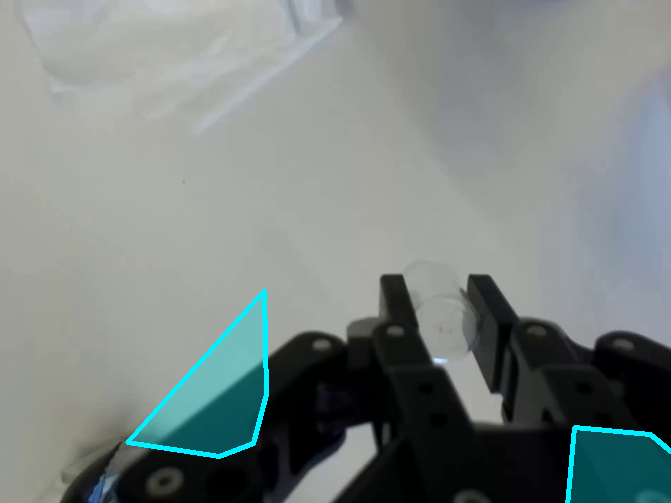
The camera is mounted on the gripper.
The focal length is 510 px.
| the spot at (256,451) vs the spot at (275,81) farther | the spot at (275,81) |
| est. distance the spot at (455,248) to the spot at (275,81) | 12 cm |
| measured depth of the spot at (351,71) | 24 cm |
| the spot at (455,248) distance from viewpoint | 27 cm |
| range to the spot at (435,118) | 25 cm |
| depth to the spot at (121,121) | 25 cm |
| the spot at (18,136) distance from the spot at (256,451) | 24 cm |
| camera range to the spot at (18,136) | 26 cm |
